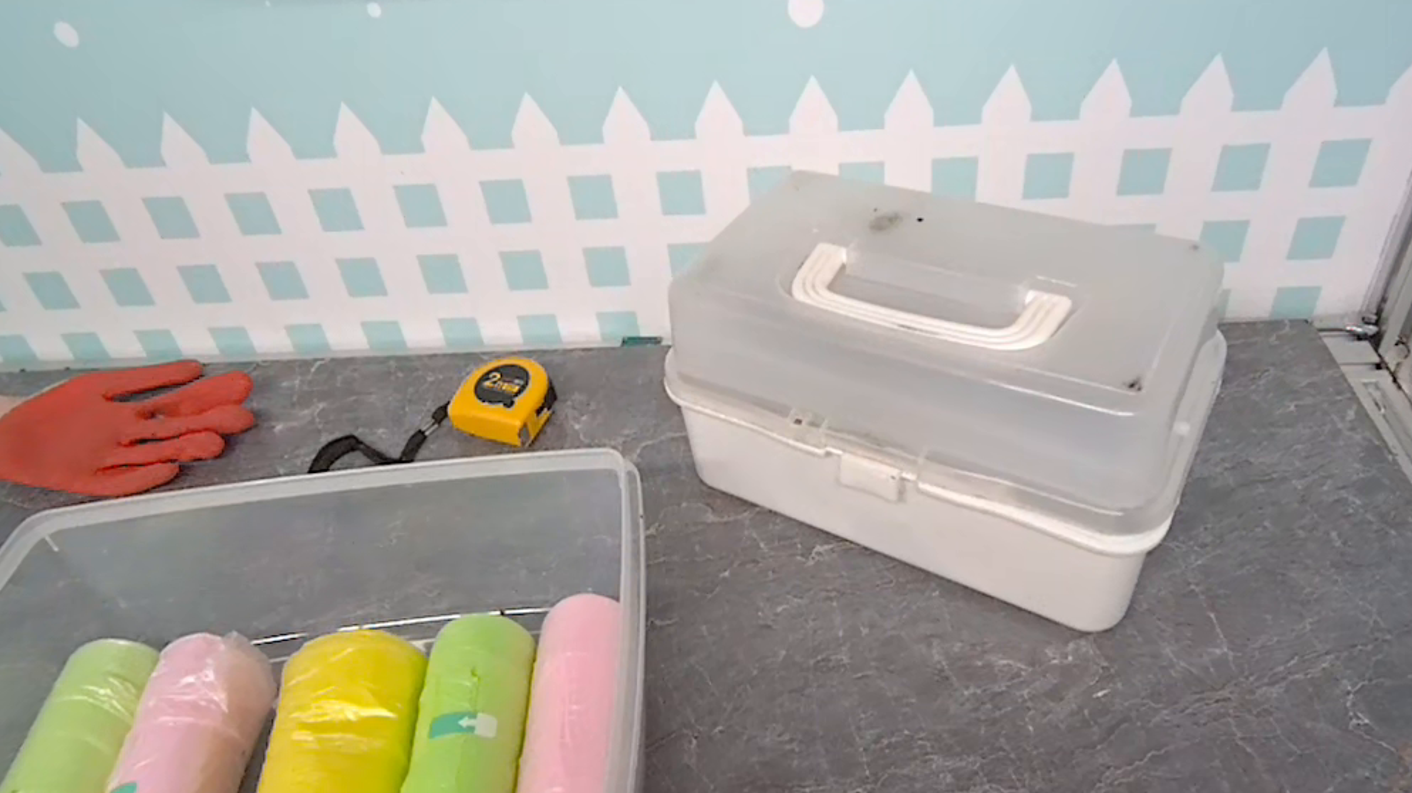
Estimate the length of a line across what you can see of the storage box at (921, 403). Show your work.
True span ~ 18.1 cm
Opposite edges: (870, 545), (993, 206)
Span in pixels = sqrt((993 - 870)**2 + (545 - 206)**2) = 361 px
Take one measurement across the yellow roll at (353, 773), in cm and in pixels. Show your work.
True span ~ 5.7 cm
Opposite edges: (268, 752), (400, 785)
Span in pixels = sqrt((400 - 268)**2 + (785 - 752)**2) = 136 px
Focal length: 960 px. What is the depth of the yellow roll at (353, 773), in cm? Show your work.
Distance from the camera = focal length * true span / span in pixels = 960 * 5.7 / 136 = 40.2 cm
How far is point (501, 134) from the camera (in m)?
0.631
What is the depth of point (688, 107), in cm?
61.6
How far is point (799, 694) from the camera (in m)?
0.467
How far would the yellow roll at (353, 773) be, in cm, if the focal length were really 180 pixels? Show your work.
Distance from the camera = focal length * true span / span in pixels = 180 * 5.7 / 136 = 7.5 cm
